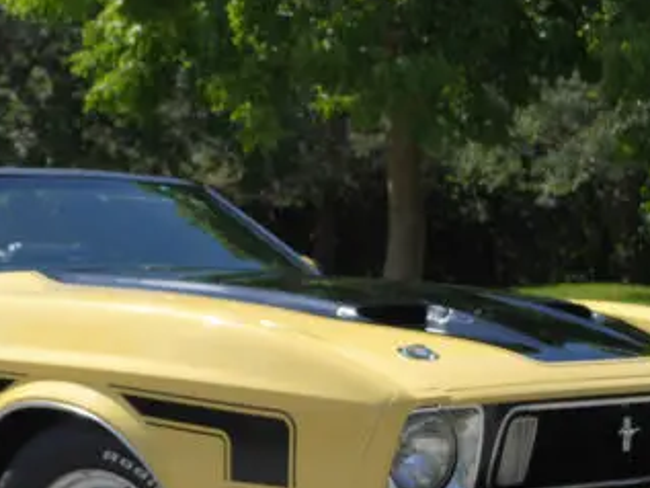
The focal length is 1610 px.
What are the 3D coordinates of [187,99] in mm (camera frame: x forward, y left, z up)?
(20684, 1766, 1862)

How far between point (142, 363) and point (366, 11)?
323 inches

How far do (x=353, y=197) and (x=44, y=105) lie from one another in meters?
10.4

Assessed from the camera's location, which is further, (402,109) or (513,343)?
(402,109)

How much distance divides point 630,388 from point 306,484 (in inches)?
37.6

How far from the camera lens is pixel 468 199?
32358mm

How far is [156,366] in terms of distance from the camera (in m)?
4.25

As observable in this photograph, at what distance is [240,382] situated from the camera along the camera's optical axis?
406 centimetres

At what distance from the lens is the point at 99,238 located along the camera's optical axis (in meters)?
5.73

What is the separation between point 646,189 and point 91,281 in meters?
23.2

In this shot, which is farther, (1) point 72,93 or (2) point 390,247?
(1) point 72,93

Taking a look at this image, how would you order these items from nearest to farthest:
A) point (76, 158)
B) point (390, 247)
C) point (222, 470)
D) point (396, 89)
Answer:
point (222, 470), point (396, 89), point (390, 247), point (76, 158)

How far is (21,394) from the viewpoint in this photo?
14.8ft

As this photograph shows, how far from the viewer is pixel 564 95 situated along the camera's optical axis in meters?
24.0

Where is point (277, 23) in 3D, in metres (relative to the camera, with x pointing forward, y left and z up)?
(12.62, 0.37, 1.72)

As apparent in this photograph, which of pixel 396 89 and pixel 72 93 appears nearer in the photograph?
pixel 396 89

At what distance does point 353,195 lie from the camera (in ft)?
97.5

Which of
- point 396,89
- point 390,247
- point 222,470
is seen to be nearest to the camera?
point 222,470

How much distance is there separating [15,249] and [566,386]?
2.20 m

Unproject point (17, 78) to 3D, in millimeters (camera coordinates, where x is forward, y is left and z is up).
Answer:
(20621, 3971, 2139)

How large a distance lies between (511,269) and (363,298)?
28.6 meters

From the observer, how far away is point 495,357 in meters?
4.22

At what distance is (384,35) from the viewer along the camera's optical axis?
12.2 m
